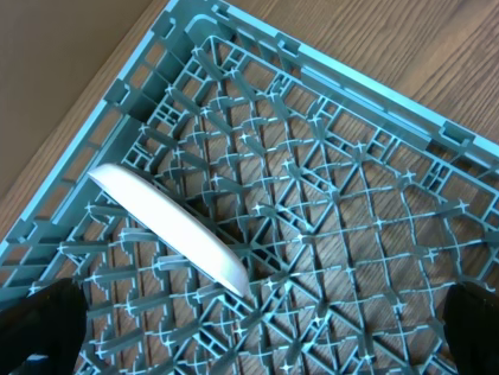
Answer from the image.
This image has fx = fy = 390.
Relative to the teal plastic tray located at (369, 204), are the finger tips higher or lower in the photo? In the photo, the finger tips appear lower than the teal plastic tray located at (369, 204).
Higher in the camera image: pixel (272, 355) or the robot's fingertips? The robot's fingertips are higher in the camera image.
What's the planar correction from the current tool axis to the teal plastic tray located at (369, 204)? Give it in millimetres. Aligning the claw with the teal plastic tray located at (369, 204) in the gripper frame takes 117 millimetres to the right and 157 millimetres down.
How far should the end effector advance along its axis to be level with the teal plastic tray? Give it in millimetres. The remaining forward travel before the fingers are even with the teal plastic tray is 306 millimetres.
